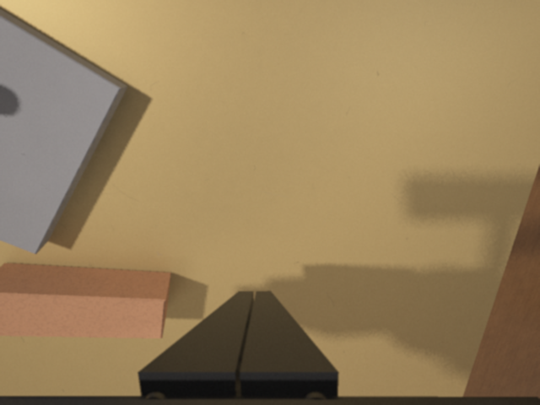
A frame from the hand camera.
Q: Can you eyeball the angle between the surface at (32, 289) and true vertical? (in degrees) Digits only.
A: 1
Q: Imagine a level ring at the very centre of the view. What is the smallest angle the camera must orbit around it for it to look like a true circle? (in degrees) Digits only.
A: 25
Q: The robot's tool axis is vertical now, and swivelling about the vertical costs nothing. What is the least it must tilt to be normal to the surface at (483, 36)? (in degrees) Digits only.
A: 0
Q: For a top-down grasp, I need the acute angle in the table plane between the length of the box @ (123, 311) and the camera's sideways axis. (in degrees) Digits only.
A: 11
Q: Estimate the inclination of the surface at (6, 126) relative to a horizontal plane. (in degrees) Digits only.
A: 0
